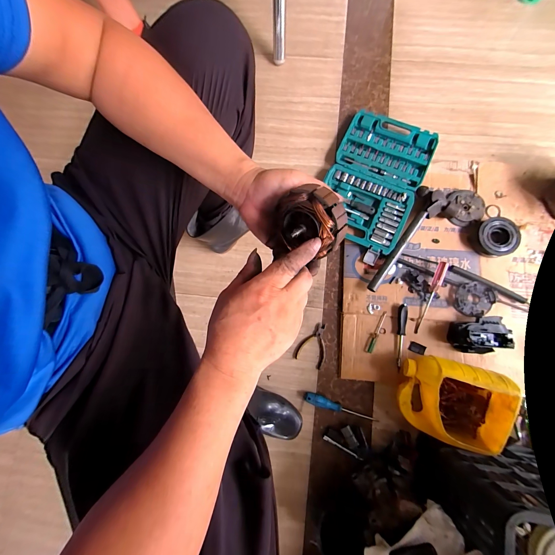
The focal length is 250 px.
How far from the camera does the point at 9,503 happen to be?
0.70m

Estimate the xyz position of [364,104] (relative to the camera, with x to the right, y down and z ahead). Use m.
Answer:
(0.279, -0.553, 0.814)

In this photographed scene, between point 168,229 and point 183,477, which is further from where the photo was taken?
point 168,229

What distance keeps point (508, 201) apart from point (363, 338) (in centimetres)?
57.1

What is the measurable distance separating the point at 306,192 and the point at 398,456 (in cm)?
71.6

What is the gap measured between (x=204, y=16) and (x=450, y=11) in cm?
101.5

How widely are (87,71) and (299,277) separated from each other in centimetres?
29.4

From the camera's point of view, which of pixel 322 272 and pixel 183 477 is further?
pixel 322 272

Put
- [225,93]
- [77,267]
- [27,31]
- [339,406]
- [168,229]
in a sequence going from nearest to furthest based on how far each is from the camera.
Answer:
[27,31] → [77,267] → [225,93] → [168,229] → [339,406]

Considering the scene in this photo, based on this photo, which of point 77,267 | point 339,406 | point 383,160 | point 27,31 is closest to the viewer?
point 27,31

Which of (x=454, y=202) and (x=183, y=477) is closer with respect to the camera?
(x=183, y=477)

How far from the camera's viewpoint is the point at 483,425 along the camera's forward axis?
24.09 inches

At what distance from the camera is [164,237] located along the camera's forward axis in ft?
1.36

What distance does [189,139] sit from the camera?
0.927ft

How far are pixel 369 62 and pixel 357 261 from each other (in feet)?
2.23

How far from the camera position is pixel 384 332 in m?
0.68

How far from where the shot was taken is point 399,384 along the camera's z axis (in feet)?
2.09

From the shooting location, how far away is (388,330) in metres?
0.68

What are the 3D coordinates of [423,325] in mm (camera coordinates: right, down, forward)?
(385, 126, 673)

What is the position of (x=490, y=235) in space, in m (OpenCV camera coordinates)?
(0.570, -0.112, 0.683)

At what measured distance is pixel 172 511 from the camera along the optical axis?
0.19 metres

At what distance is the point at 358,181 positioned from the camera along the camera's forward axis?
0.73m

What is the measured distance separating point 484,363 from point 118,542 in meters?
0.80
